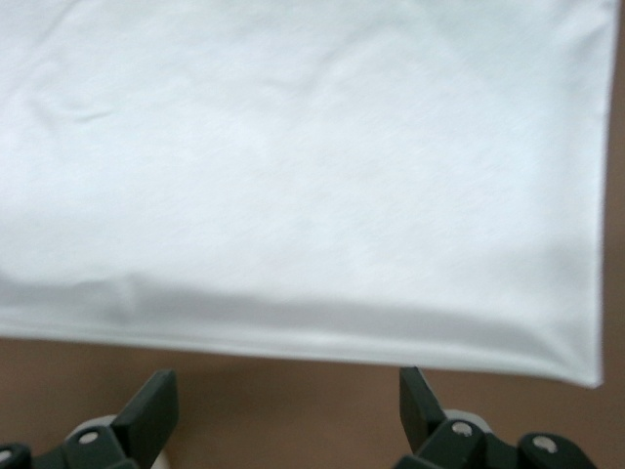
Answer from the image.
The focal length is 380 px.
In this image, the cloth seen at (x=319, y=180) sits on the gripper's right.
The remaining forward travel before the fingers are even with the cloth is 13 centimeters.
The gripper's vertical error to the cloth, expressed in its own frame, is 9 centimeters up.
